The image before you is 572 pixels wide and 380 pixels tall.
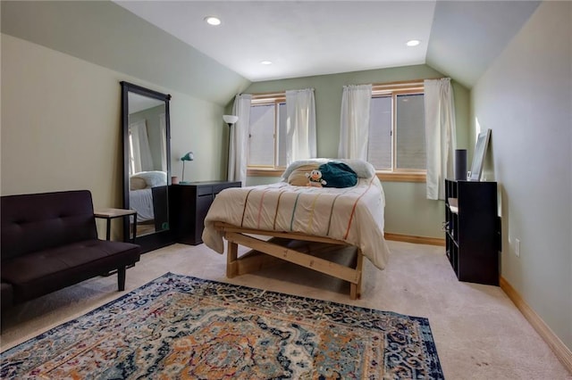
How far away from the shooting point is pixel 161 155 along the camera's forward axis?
3.88m

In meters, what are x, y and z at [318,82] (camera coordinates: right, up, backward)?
(0.51, 1.69, -4.56)

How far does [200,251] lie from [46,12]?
106 inches

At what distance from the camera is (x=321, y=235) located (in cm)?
228

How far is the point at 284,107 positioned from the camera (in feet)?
16.2

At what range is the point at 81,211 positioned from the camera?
8.64ft

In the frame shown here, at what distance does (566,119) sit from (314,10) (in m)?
2.11

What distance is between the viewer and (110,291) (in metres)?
2.41

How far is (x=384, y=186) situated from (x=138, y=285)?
337cm

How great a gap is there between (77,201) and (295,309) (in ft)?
7.10

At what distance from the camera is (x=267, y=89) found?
4.92 meters

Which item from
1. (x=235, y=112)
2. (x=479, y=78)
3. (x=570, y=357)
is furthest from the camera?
(x=235, y=112)

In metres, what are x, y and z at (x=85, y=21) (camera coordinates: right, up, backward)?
(-1.80, 1.51, -2.61)

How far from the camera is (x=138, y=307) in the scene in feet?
7.02

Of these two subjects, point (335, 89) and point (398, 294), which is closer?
point (398, 294)

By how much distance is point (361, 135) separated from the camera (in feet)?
14.0

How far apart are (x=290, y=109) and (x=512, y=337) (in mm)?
3883

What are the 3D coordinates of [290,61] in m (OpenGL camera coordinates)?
(0.06, 1.78, -4.03)

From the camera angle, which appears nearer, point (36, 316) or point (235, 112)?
point (36, 316)

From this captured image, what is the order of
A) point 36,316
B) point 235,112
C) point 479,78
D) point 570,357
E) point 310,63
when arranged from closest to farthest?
point 570,357, point 36,316, point 479,78, point 310,63, point 235,112

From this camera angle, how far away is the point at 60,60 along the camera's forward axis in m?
2.72

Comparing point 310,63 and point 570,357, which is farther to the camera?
point 310,63

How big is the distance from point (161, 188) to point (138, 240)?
759 mm
